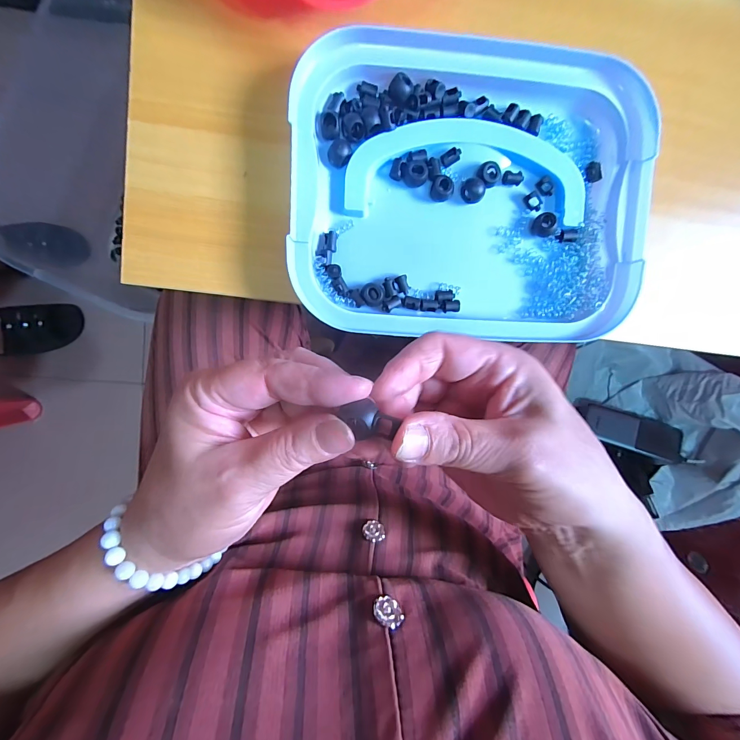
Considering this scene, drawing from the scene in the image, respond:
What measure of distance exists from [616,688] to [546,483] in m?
0.141

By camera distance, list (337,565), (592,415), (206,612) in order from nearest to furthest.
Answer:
(206,612) < (337,565) < (592,415)

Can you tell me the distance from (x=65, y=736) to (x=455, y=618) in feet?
0.530

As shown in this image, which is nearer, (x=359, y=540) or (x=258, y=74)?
(x=359, y=540)

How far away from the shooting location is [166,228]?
26.3 cm

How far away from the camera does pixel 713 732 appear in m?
0.193

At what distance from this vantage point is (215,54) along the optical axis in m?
0.259

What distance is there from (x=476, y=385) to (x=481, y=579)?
161 millimetres

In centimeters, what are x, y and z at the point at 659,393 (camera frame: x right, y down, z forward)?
(44.2, 3.6, 52.9)

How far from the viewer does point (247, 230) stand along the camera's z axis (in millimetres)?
264

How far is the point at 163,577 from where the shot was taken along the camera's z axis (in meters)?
0.167

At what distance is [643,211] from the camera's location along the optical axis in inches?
10.30

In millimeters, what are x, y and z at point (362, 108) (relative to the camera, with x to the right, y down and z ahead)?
(-5, -190, 252)

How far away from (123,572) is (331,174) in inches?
10.85

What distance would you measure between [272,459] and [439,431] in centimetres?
6.9

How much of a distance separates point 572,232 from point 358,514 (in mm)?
272

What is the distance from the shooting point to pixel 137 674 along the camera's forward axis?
139 mm

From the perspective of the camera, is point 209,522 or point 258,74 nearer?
point 209,522

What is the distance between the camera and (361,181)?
25.9 cm

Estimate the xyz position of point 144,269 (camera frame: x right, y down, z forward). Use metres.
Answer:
(-0.172, -0.077, 0.264)

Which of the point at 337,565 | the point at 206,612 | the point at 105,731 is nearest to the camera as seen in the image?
the point at 105,731

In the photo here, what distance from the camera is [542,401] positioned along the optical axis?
15.4 centimetres
